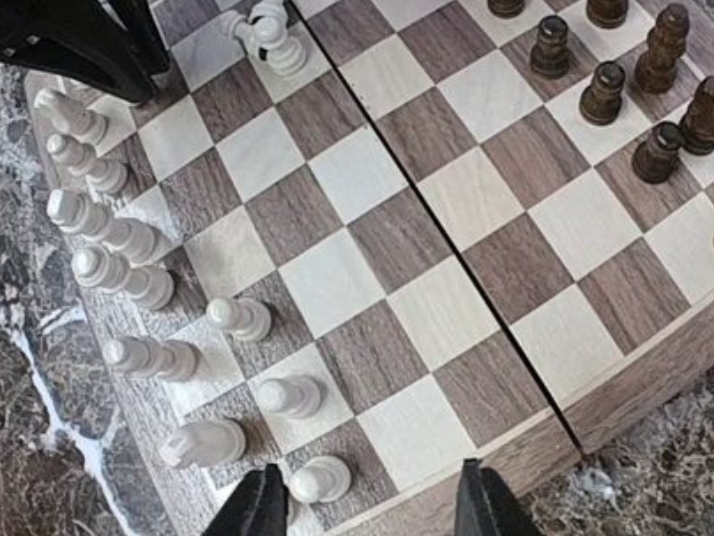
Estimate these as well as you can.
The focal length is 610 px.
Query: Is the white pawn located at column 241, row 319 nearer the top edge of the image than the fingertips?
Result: Yes.
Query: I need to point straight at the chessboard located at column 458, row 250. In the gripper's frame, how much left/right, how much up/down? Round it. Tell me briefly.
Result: Shift 3 cm right and 2 cm down.
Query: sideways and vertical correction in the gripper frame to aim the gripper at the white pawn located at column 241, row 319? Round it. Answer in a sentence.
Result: It's 5 cm left and 4 cm down in the gripper's frame.
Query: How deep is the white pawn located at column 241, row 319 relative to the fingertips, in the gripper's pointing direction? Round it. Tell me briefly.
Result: 10 cm ahead.
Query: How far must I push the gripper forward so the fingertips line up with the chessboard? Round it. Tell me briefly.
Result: 12 cm from the fingertips.
